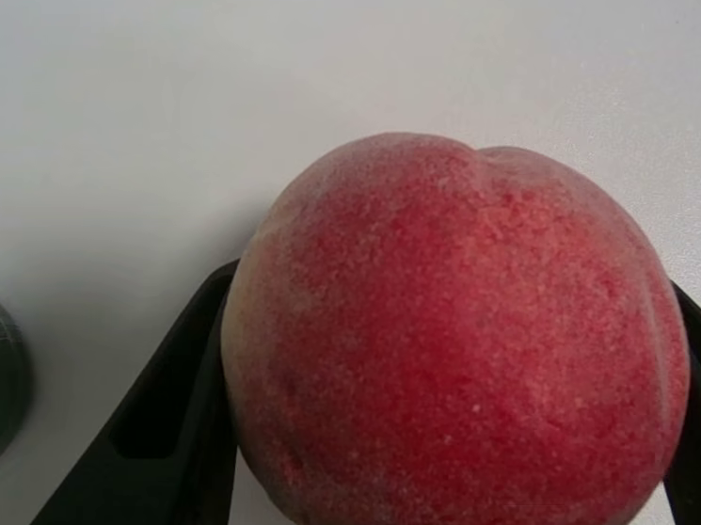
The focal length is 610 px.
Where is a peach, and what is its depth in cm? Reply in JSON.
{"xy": [456, 354], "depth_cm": 6.7}
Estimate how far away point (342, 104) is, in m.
0.15
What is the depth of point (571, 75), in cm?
15.3
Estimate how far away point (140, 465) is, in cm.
7.2
